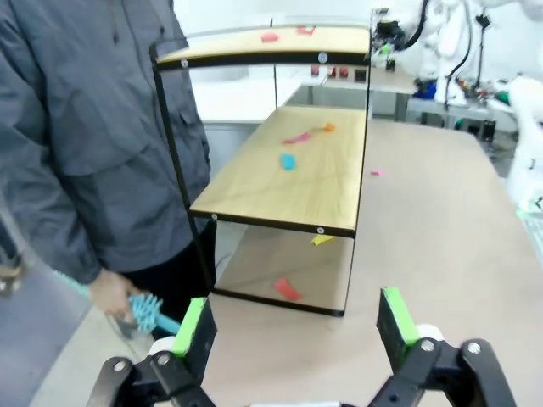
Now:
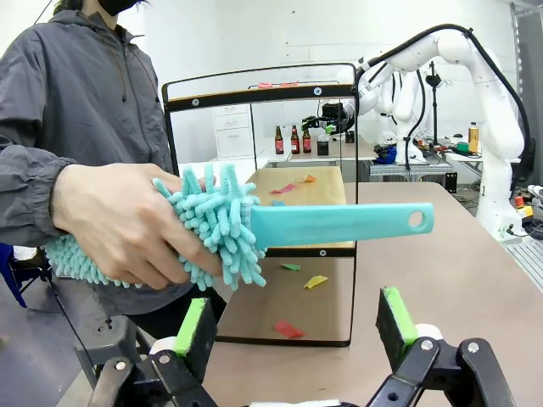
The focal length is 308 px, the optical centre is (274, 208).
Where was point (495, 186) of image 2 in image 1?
[530, 154]
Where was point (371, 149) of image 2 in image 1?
[411, 81]
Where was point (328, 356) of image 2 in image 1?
[321, 325]
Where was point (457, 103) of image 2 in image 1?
[504, 49]
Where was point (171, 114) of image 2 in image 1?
[161, 74]
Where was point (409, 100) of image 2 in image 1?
[454, 37]
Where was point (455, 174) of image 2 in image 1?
[493, 122]
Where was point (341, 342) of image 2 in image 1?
[335, 311]
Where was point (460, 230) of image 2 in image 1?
[485, 197]
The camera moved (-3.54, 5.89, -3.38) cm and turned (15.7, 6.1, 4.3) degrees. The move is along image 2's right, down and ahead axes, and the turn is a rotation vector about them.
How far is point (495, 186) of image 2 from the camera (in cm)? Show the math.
In image 1: (530, 154)
Lens distortion: too large to triangulate
Depth by eye ≈ 83.1 cm
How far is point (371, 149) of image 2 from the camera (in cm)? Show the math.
In image 1: (411, 81)
Lens distortion: too large to triangulate
Depth by eye ≈ 239.2 cm
